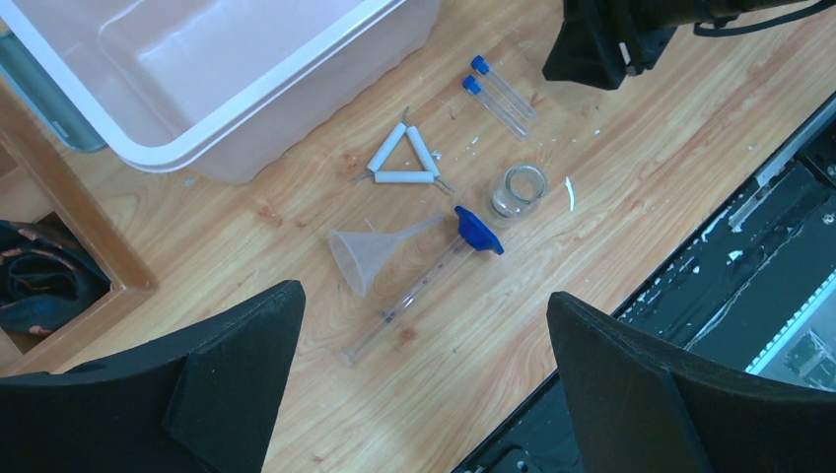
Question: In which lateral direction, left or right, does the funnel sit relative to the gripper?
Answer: left

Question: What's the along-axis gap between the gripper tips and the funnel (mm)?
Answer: 143

